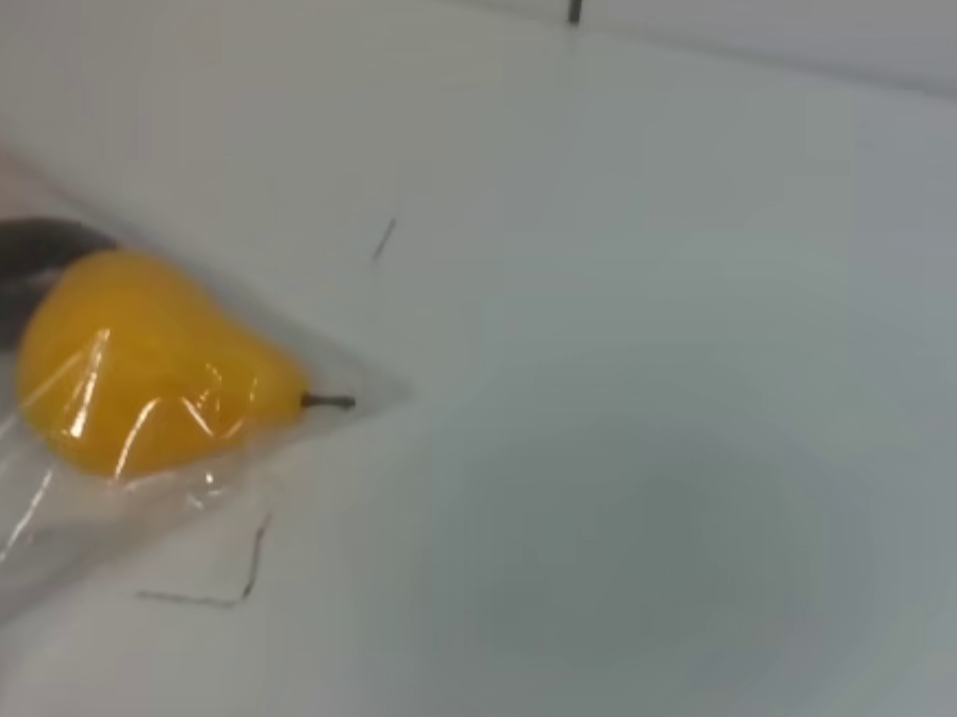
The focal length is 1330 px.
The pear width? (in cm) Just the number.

8.3

